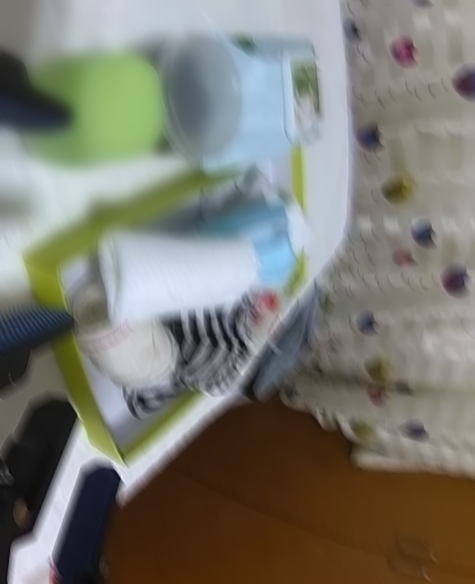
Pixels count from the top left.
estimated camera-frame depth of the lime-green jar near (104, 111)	5.9in
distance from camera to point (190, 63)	7.4in
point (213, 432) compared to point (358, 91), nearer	point (358, 91)
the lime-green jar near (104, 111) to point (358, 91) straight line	29.2in
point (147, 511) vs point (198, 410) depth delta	22.1in
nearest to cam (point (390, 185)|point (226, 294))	point (226, 294)
